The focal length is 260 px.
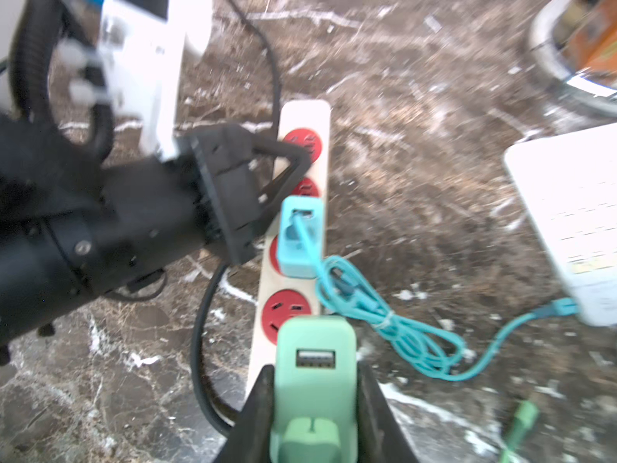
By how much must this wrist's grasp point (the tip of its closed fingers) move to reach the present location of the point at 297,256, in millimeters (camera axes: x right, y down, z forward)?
(-9, -37, 55)

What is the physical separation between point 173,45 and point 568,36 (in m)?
0.349

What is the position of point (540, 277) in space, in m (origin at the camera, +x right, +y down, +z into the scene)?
(0.184, 0.034, 0.200)

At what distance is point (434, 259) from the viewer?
214 mm

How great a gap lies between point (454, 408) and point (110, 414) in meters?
0.260

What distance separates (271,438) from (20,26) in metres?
0.164

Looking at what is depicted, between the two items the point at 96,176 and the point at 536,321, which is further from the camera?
the point at 536,321

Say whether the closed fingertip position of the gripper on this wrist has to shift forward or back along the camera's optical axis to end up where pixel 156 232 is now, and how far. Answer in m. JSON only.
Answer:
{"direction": "forward", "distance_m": 0.031}

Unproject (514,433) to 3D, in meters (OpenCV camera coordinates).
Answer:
(0.140, 0.128, 0.172)

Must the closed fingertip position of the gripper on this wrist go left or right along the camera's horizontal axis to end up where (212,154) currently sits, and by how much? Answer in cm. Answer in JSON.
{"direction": "left", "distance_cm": 4.6}

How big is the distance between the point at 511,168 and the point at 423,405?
0.202 metres

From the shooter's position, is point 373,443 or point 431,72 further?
point 431,72

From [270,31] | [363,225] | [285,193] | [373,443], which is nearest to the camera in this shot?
[373,443]

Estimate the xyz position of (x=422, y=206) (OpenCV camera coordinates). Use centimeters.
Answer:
(10.2, -2.1, 22.9)

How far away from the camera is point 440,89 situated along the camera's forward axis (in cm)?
26.6

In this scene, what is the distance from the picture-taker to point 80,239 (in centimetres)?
11.0

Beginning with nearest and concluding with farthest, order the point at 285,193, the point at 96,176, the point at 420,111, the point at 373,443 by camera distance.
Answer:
1. the point at 373,443
2. the point at 96,176
3. the point at 285,193
4. the point at 420,111

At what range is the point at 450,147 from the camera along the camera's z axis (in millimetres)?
244

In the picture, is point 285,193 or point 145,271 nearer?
point 145,271

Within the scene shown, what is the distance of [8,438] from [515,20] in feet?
1.989

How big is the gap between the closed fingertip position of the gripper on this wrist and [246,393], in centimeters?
13.3

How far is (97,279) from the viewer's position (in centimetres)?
11.7

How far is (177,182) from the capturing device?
13.3 centimetres

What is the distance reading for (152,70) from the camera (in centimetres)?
13.4

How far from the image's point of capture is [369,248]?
0.223 metres

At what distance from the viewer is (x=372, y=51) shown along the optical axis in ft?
0.962

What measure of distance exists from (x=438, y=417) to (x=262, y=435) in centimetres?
17.0
